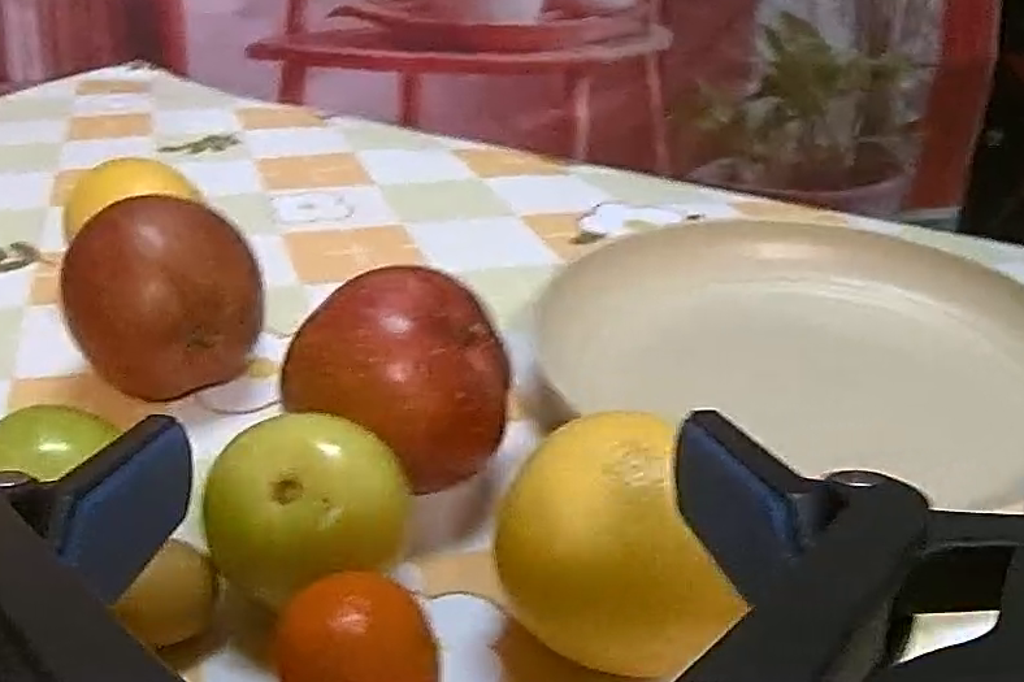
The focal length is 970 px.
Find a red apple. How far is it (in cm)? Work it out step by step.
Position in the image: (400, 350)
Edge pixels: (318, 308), (504, 429)
Span in pixels = √((504 - 318)² + (429 - 308)²) = 222 px
True span ≈ 5.8 cm
Depth = focal length · true span / span in pixels = 970 · 5.8 / 222 = 25.3 cm
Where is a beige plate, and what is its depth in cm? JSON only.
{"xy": [855, 350], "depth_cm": 32.0}
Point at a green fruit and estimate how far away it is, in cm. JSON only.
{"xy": [307, 496], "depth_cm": 19.8}
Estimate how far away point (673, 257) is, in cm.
36.4
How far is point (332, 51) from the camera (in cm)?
99.1
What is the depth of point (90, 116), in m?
0.61
